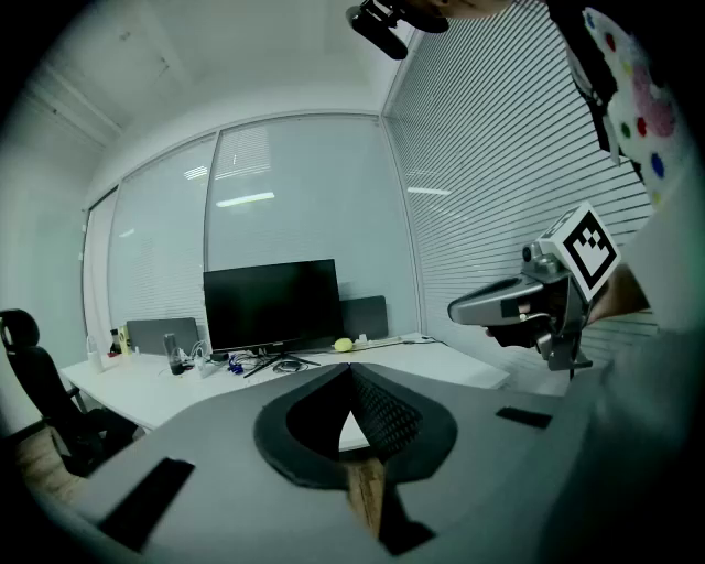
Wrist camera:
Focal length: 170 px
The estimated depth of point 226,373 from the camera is 59 cm.
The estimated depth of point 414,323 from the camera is 100 cm.
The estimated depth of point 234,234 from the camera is 88 cm.
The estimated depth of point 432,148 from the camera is 70 cm.
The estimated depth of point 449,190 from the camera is 66 cm.
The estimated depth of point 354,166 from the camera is 101 cm.
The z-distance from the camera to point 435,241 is 84 cm.
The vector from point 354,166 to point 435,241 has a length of 74 cm.
